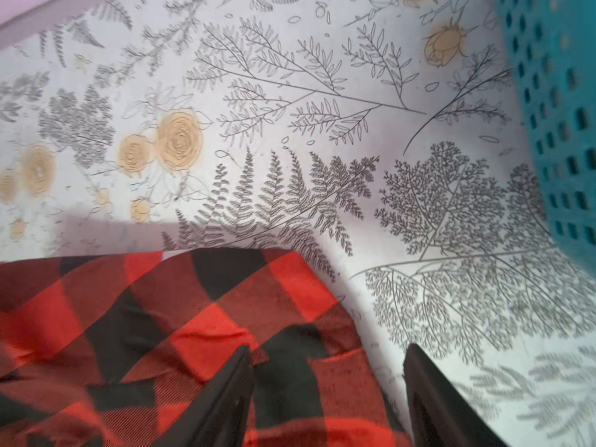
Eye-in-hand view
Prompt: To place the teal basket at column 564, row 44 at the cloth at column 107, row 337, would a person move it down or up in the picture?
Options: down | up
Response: down

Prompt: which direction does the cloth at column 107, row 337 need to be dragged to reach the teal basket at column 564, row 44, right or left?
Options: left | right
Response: right

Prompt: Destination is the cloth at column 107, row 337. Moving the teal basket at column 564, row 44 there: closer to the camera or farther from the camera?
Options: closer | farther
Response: farther

